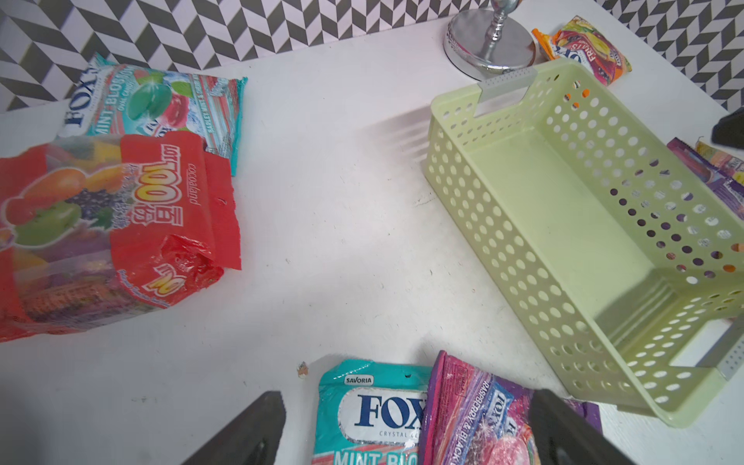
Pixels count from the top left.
> in this photo, which way does the red bag at (120, 231) have to slide to end up at the teal mint bag at (373, 396): right or left?
(A) left (B) right
B
> Which lateral direction increases the gripper's distance from the basket at (605, 241)?
(A) left (B) right
A
> In this wrist-camera image, is the teal mint bag at (373, 396) closer to the camera than the basket at (605, 241) or farther from it?
(A) farther (B) closer
B
> As seen in this image, should the gripper go down or up to get clear of the teal mint bag at (373, 396)?
(A) up (B) down
A
> In terms of distance from the camera, is the basket at (605, 241) closer or farther than the red bag at (120, 231)?
(A) farther (B) closer
A
